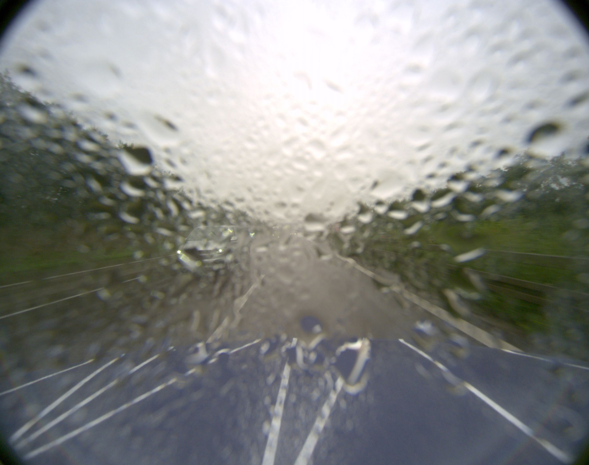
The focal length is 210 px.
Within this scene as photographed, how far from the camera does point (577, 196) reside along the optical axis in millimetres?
23269

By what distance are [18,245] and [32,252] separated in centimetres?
84

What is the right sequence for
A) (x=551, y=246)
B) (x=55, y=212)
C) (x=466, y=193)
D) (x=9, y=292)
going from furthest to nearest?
(x=466, y=193), (x=55, y=212), (x=9, y=292), (x=551, y=246)

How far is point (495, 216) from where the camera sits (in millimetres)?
31945

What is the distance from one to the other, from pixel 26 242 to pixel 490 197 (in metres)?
55.2

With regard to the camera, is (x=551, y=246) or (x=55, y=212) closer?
(x=551, y=246)

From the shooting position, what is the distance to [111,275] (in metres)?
8.98

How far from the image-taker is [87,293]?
630 cm

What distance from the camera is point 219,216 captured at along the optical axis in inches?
2126

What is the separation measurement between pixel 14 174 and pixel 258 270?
21217 mm

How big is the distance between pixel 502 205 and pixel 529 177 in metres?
6.17

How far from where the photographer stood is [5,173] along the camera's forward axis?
55.0 feet

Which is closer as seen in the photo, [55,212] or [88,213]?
[55,212]

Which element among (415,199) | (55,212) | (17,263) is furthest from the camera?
(415,199)

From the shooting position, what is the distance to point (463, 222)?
38616 millimetres

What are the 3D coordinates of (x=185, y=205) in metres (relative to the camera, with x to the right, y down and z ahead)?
(-18.73, -4.95, 35.15)

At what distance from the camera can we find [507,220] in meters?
30.6

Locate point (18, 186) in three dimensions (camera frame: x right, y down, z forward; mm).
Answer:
(-21586, -3720, 16133)

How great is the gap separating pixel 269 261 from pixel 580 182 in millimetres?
32905

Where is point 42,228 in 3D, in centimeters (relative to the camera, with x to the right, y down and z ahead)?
(-1970, -46, 1611)

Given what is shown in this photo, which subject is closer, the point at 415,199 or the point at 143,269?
the point at 143,269

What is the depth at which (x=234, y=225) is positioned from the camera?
65941 mm

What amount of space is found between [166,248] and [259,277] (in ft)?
67.6
